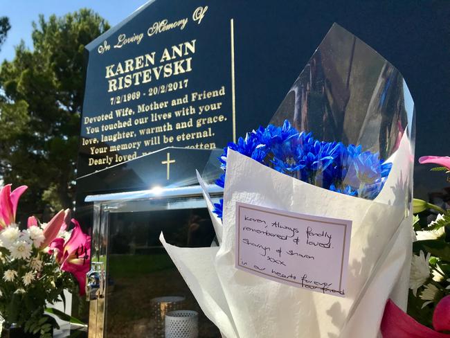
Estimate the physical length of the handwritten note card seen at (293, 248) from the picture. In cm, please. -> 11.5 cm
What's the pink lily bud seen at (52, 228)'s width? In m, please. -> 0.023 m
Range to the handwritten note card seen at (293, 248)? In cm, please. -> 61.6 cm
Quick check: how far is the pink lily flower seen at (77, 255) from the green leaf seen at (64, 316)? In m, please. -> 0.131 m
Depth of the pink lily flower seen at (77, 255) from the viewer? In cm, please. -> 106.6 cm
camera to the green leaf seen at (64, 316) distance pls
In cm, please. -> 111.5 cm
